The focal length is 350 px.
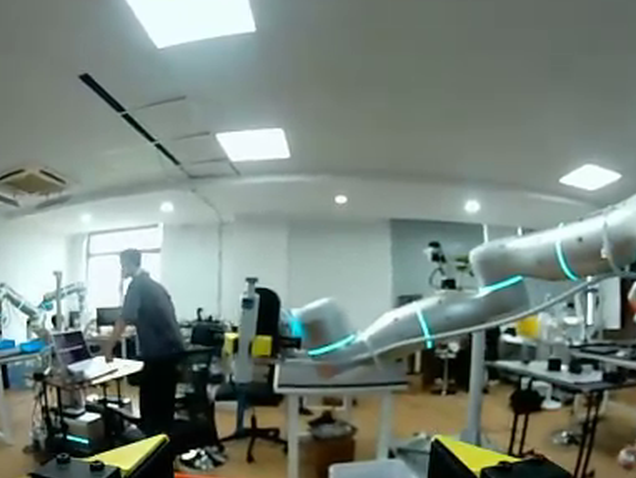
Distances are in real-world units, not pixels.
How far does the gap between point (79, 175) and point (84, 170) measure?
0.15 meters

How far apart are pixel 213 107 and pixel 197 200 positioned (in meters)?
2.10

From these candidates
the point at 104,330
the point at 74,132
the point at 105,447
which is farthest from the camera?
the point at 104,330

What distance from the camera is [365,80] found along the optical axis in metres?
2.27

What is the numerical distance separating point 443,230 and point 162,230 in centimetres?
454.7

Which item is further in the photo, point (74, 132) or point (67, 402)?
point (74, 132)

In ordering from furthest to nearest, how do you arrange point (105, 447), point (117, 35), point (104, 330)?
point (104, 330), point (105, 447), point (117, 35)

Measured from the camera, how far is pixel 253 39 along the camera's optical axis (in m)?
1.82

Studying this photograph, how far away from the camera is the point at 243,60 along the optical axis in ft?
6.59

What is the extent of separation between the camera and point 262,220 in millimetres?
5427

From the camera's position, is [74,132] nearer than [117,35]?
No

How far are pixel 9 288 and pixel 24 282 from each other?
2989 mm

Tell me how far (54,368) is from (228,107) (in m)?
2.18

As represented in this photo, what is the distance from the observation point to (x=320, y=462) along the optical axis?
1937 mm

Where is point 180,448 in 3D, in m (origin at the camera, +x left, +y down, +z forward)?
(0.658, 0.975, 1.372)

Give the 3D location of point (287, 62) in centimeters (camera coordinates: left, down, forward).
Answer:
(17.6, -114.4, 206.2)

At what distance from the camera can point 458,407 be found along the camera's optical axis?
3473 millimetres

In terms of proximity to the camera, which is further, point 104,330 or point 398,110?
point 104,330

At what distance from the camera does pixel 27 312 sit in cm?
196.2

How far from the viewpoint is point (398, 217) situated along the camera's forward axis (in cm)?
539.0

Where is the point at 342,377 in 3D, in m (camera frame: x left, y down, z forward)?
(-0.137, 0.744, 1.811)

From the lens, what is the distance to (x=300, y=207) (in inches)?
195.11

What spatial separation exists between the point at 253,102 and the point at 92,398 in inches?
112.80
